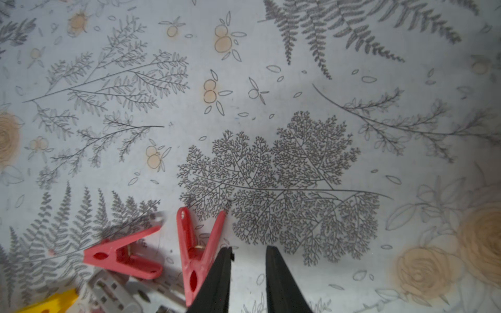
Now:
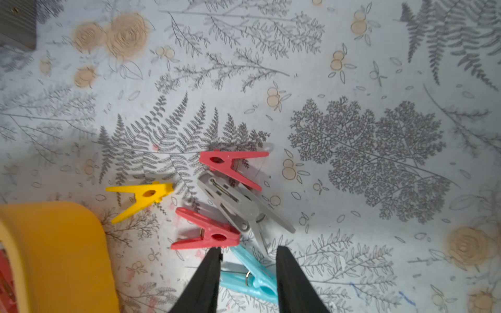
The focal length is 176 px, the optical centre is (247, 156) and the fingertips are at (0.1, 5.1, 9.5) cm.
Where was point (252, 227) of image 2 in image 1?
out of view
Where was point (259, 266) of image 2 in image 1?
out of view
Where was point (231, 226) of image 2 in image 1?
out of view
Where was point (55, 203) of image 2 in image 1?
out of view
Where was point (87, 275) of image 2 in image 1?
out of view
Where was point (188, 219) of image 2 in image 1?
out of view
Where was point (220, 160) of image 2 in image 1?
[104, 254]
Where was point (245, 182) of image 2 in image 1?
[135, 273]
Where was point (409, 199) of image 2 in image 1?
[333, 232]
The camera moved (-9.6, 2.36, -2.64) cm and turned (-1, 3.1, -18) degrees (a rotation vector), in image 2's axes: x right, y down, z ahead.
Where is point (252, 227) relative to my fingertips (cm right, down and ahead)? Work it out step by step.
Match in image 1: out of view, so can't triangulate
Depth by eye ≈ 13.7 cm
Right of the camera ≈ 0.4 cm
Down from the camera ≈ 5.2 cm
Offset = (right, down, depth) - fingertips = (0.4, 5.2, 13.7) - (0.1, 5.1, 9.5) = (0.3, 0.1, 4.2) cm
Between the fingers? no
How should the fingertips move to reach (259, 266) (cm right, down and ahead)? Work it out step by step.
Match in image 1: out of view, so can't triangulate
Depth by eye ≈ 13.7 cm
Right of the camera ≈ 0.9 cm
Down from the camera ≈ 8.0 cm
Offset = (right, down, depth) - fingertips = (0.9, 8.0, 13.7) - (0.1, 5.1, 9.5) = (0.8, 2.9, 4.2) cm
Between the fingers? no
